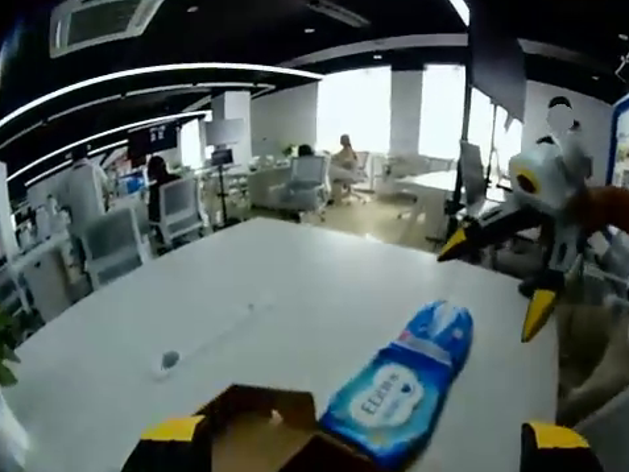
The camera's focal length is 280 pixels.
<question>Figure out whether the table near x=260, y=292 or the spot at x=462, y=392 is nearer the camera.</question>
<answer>The spot at x=462, y=392.</answer>
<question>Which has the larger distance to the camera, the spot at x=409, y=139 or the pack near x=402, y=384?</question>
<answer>The spot at x=409, y=139.</answer>
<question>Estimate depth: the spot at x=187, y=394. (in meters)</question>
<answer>Roughly 0.356 m.</answer>
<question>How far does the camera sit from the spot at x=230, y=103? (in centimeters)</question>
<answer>Roughly 513.1 cm.</answer>
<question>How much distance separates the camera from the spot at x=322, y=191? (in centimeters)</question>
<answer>Roughly 303.2 cm.</answer>
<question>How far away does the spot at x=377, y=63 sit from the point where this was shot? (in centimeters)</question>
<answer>Roughly 415.2 cm.</answer>
